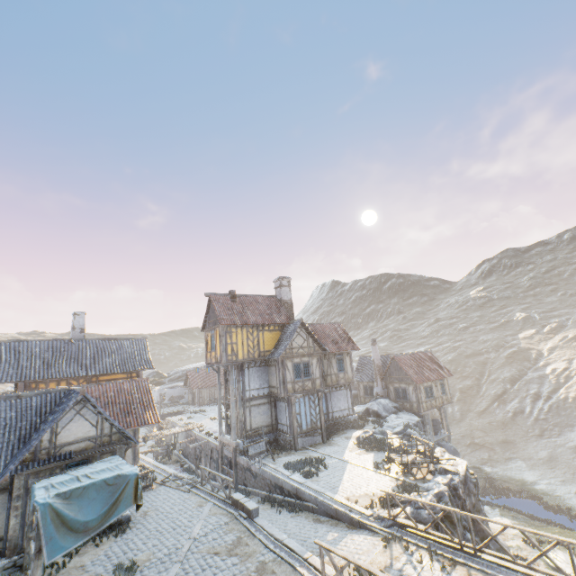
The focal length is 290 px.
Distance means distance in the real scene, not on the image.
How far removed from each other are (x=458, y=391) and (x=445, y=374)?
87.4ft

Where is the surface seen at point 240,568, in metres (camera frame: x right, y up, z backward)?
(-1.66, -9.88, -10.15)

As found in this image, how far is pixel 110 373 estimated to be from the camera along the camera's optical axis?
2375 centimetres

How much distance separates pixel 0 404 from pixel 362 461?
19.9 metres

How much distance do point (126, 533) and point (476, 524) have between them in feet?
54.1

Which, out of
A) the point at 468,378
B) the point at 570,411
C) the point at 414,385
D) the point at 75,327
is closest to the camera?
the point at 75,327

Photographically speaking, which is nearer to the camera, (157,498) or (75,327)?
(157,498)

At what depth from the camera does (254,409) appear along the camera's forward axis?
2350 cm

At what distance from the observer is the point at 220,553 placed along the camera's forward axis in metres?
11.1

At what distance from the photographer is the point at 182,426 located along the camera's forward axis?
112 ft

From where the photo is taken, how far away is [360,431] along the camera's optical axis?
2548cm

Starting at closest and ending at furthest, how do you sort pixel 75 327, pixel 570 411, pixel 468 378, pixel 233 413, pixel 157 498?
pixel 157 498, pixel 233 413, pixel 75 327, pixel 570 411, pixel 468 378

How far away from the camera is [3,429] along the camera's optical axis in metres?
12.8

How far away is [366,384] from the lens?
3688 centimetres

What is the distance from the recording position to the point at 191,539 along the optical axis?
12.0 meters

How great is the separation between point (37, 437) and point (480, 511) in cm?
2101

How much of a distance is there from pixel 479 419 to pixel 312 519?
44727mm

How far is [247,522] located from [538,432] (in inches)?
1809

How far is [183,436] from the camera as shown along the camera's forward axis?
3388 centimetres

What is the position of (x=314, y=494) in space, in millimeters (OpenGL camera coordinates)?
(1372, -10674, -14883)

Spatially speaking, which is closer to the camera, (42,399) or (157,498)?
(42,399)

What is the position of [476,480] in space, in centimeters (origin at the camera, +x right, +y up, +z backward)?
(1039, -1059, -1587)

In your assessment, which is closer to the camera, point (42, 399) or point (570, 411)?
point (42, 399)
